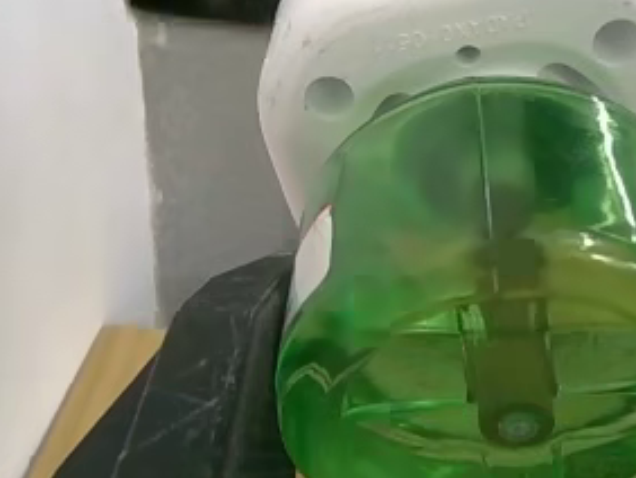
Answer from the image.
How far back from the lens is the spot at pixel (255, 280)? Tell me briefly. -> The camera is 87 millimetres from the spot at pixel (255, 280).
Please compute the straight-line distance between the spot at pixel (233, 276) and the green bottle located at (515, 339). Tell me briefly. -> Looks like 30 millimetres.
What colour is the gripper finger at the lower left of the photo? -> The gripper finger is black.
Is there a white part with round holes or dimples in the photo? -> Yes, there is a white part with round dimples at the top.
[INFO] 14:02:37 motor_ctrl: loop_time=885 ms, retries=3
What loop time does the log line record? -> 885 ms
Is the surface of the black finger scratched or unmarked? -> It is scratched, with pale marks across it.
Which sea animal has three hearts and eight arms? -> An octopus has three hearts and eight arms.
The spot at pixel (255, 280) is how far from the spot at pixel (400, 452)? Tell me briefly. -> Approximately 22 millimetres.
